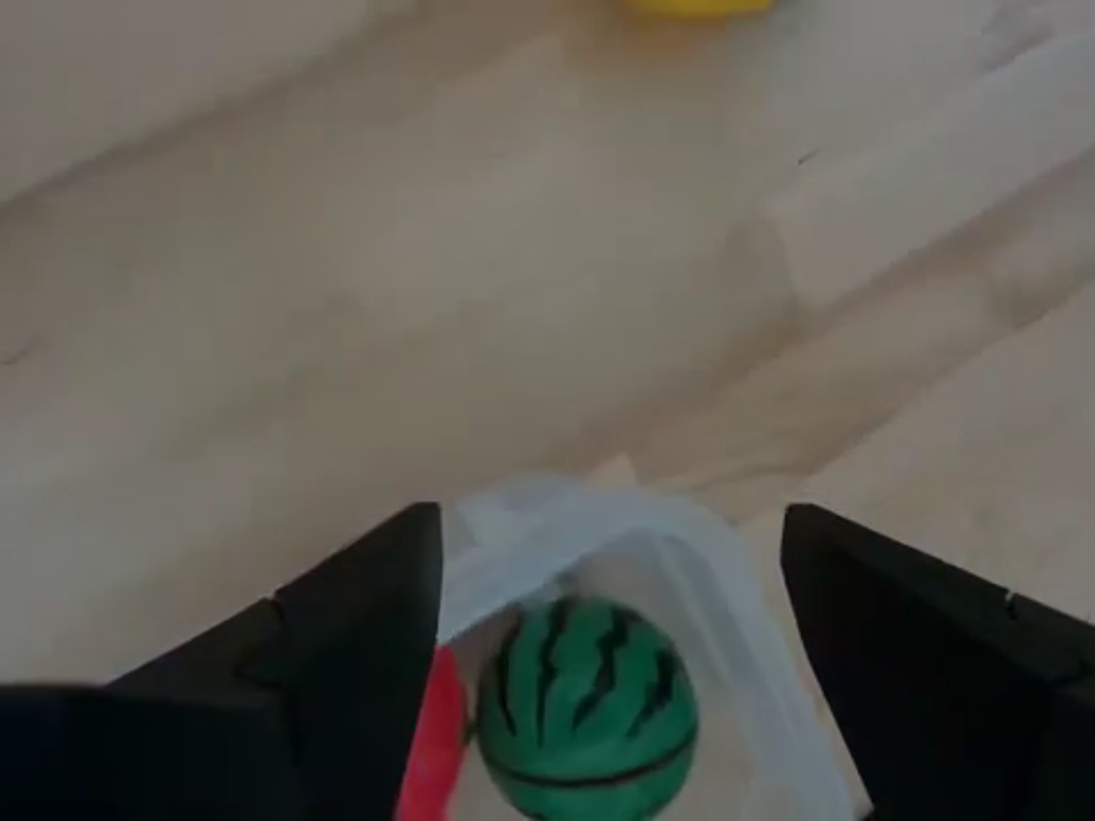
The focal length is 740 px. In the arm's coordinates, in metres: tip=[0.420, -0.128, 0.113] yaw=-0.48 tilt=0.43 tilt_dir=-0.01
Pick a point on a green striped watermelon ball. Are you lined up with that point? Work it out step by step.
Green striped watermelon ball: pixel (585, 694)
Going straight down, the gripper lands at: (435, 426)
Offset right in the picture ≈ 0.022 m
Offset up in the picture ≈ -0.059 m
Picture right, in the arm's axes = (cos(yaw), sin(yaw)) = (cos(-0.48), sin(-0.48)) = (0.887, -0.462)
Picture up, in the arm's axes = (-sin(yaw), cos(yaw)) = (0.462, 0.887)
Move = offset right * picture right + offset up * picture up = 0.022 * (0.887, -0.462) + (-0.059) * (0.462, 0.887) = (-0.008, -0.062) m
Target = tip + move = (0.420, -0.128) + (-0.008, -0.062) = (0.412, -0.190) m
Length of the move = sqrt((-0.008)^2 + (-0.062)^2) = 0.063 m
Lined up (within 0.02 m)? 0.063 >= 0.02, so no
